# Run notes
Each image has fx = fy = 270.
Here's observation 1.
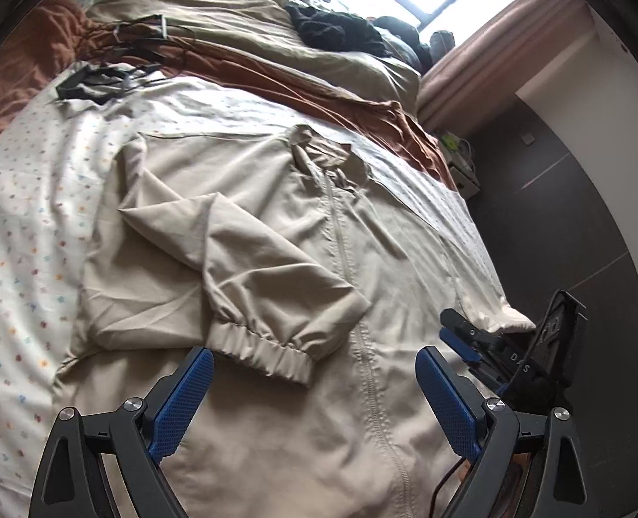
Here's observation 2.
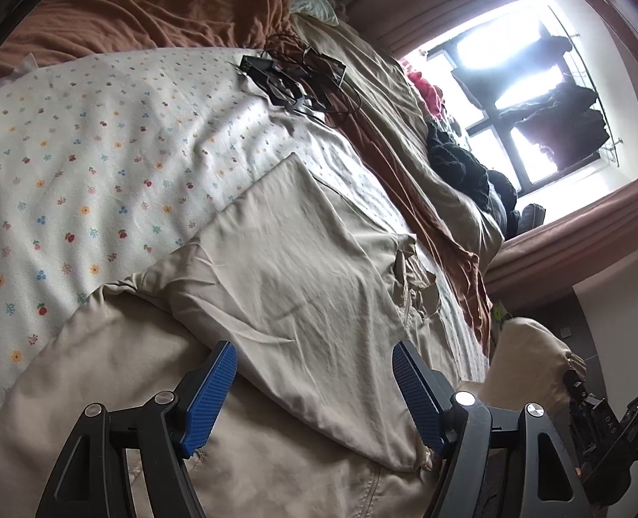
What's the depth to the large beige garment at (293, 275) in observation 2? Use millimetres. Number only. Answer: 261
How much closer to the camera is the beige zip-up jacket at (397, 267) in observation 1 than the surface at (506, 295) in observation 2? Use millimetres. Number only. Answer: 1025
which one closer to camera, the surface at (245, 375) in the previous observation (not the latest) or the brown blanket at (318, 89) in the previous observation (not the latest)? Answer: surface at (245, 375) in the previous observation (not the latest)
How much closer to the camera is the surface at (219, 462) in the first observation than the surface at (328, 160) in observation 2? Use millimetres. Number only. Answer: 308
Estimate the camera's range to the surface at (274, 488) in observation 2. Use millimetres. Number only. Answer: 146
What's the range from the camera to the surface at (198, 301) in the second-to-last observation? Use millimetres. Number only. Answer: 227
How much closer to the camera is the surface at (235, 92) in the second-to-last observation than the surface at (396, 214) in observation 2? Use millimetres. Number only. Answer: 149
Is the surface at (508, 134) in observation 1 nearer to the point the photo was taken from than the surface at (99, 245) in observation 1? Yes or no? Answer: no
